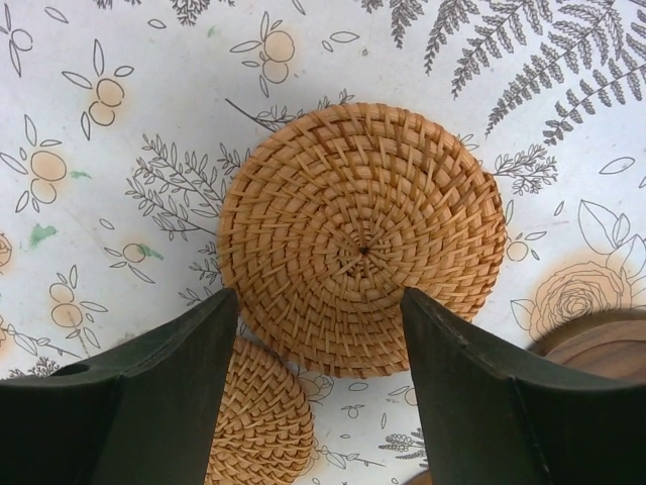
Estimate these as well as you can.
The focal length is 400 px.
farther from lens, the spot at [615, 275] or the spot at [21, 51] = spot at [615, 275]
viewer distance to the spot at [624, 297] (millimetres) = 159
straight-line distance the spot at [21, 51] to the spot at [365, 91] (millimetres) = 117
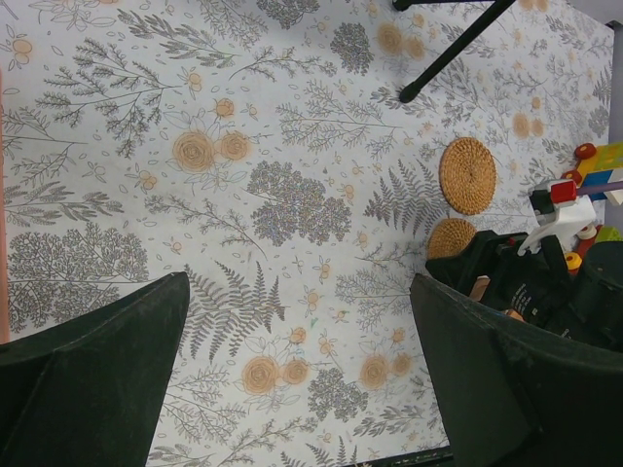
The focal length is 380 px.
farther from lens, the spot at [430, 315] or the spot at [157, 80] = spot at [157, 80]
viewer distance to the spot at [492, 246] (millimetres) = 383
straight-line distance the spot at [367, 408] to the spot at [444, 310] (millimetres) = 391
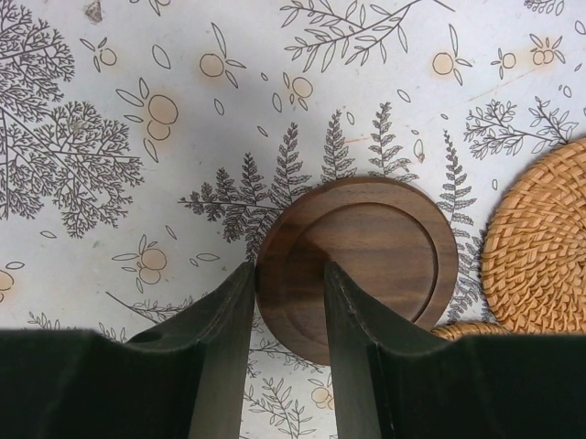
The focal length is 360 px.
farther from lens, the spot at [46, 273] or the spot at [76, 397] = spot at [46, 273]
viewer distance to the spot at [300, 326] (millimetres) = 160
straight-line distance the spot at [303, 213] to the spot at [497, 206] (millimetres) = 89
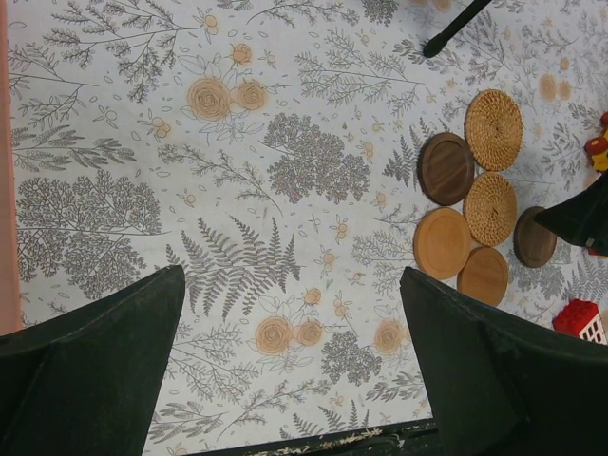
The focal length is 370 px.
farther from lens, the spot at [62, 124] or the spot at [450, 330] = spot at [62, 124]
viewer distance to the spot at [142, 273] (millimetres) = 327
straight-line distance the spot at [62, 124] to the spot at [142, 273] (millimetres) = 137
